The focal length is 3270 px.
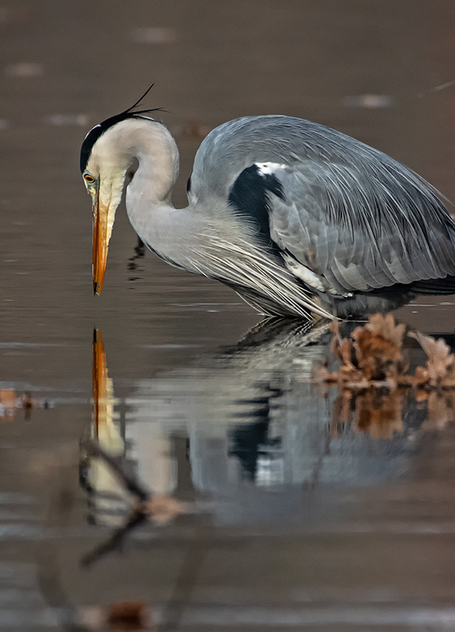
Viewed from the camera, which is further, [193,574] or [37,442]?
[37,442]

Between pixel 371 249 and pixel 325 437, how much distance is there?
19.4 ft

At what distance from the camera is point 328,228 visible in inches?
733

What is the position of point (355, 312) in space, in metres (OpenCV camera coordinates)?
(0.75, -0.02, 19.19)

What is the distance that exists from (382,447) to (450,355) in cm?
237

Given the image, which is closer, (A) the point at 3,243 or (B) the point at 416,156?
(A) the point at 3,243

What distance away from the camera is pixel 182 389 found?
49.3 ft

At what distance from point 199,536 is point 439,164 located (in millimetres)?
19197

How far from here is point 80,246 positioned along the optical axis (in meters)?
23.5

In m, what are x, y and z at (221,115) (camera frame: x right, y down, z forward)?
(-0.06, -2.13, 34.71)

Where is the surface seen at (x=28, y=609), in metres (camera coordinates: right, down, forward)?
(-0.58, 0.85, 9.47)

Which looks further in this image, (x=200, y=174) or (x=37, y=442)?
(x=200, y=174)

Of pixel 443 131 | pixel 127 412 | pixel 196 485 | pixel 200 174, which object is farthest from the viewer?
pixel 443 131

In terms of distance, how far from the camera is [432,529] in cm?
1081

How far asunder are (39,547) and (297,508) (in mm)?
1151

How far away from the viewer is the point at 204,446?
1279 cm

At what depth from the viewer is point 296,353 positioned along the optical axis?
670 inches

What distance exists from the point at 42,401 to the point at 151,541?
3.98 metres

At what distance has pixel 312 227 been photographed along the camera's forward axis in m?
18.5

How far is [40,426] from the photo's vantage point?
1358cm

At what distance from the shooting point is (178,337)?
17578 millimetres

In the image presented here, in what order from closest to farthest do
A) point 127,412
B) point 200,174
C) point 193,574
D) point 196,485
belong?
point 193,574 → point 196,485 → point 127,412 → point 200,174

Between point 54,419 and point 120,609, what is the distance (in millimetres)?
4410
